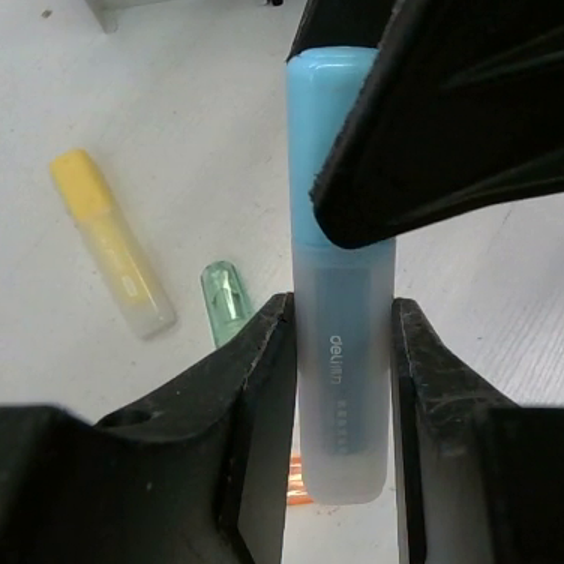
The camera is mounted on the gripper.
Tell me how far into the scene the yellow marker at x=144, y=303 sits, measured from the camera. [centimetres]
32.9 cm from the camera.
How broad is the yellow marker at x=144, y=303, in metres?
0.025 m or so.
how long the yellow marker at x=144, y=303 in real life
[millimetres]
around 117 mm
